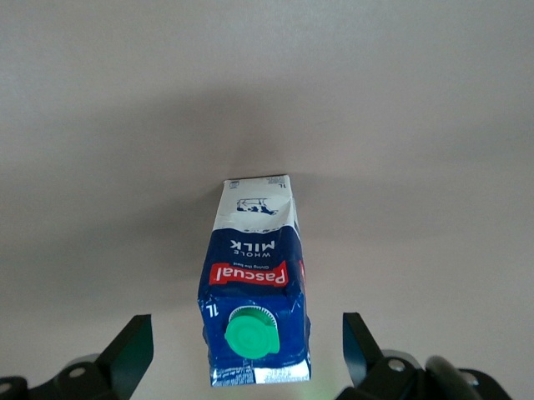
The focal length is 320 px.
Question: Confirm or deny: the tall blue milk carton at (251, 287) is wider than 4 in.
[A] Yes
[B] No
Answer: [B] No

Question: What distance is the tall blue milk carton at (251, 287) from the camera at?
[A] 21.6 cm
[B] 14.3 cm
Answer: [A] 21.6 cm

